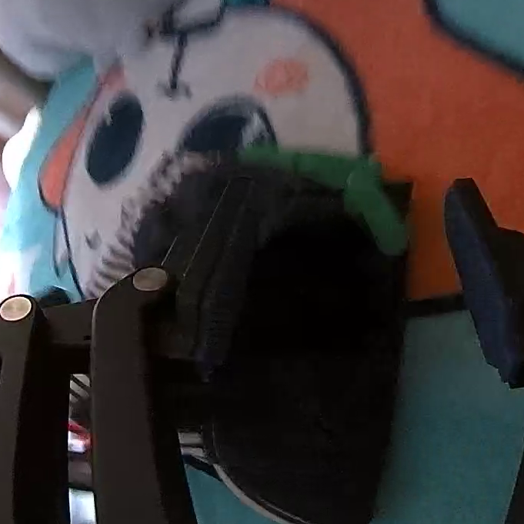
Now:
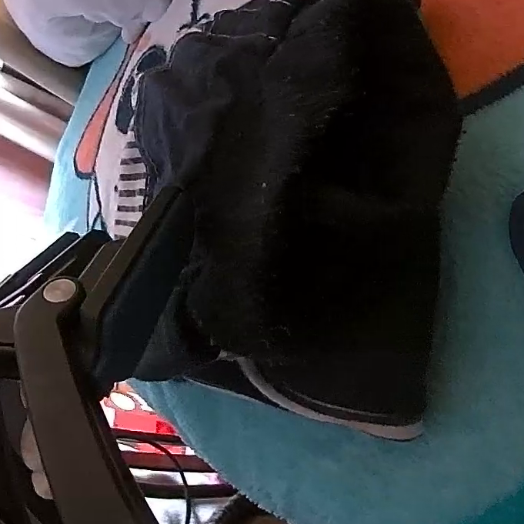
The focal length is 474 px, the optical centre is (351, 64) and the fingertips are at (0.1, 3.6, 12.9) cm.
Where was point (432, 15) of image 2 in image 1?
[420, 210]
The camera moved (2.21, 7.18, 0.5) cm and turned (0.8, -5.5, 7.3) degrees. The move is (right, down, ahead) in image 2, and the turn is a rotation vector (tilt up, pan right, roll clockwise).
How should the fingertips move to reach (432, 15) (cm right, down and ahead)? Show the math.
Match in image 1: (420, 210)
Lens distortion: small
Without the rotation = (420, 210) rotated by (-0.8, 5.5, -7.3) degrees = (487, 207)
Parallax in y = 207 - 15 = 192 px
Pixels from centre = 207 - 64 = 143 px
Depth = (focal length * move down - pixels from centre * move ahead) / parallax = (474 * 7.18 - 143 * 0.5) / 192 = (3403.32 - 71.5) / 192 = 3331.82 / 192 = 17.4 cm
Right of the camera = (x - centre x) * depth / focal length = (432 - 351) * 17.4 / 474 = 3.0 cm
Down from the camera = (y - centre y) * depth / focal length = (15 - 64) * 17.4 / 474 = -1.8 cm
From the fingertips = (right, down, depth) - fingertips = (3.0, -1.8, 17.4) - (0.1, 3.6, 12.9) = (2.9, -5.4, 4.5) cm
If I closed now, would that point be between the fingertips? no
